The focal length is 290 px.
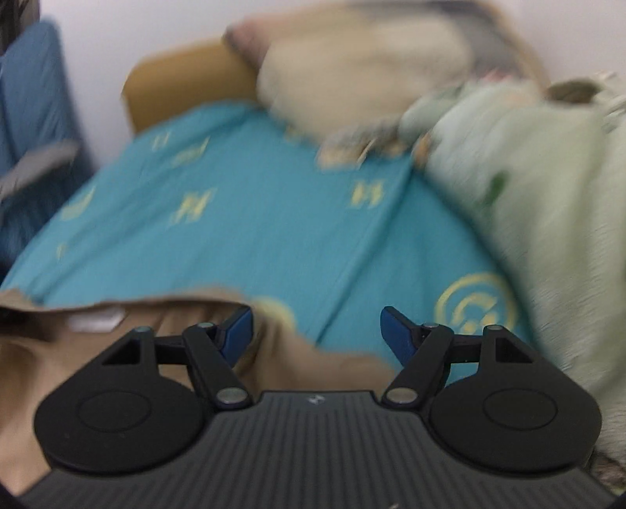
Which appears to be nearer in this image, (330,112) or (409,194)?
(409,194)

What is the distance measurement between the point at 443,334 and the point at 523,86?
0.283 meters

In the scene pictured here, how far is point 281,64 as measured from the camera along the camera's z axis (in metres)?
0.390

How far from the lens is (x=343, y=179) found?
330 millimetres

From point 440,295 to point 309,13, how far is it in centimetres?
53.6

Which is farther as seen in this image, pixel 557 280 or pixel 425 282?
pixel 425 282

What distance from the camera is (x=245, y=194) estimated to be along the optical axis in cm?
30.8

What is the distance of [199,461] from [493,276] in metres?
0.254

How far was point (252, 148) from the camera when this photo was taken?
0.402 metres

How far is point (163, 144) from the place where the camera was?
44.2 cm

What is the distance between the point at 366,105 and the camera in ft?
1.252

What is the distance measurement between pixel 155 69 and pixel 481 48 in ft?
2.434

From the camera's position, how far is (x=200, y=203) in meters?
0.299

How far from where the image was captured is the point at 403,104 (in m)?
0.385

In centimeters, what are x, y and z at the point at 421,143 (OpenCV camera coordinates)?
(11.9, -11.2, 30.3)

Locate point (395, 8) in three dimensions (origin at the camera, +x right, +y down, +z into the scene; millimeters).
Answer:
(156, -468, 425)

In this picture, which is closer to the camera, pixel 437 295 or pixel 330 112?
pixel 437 295
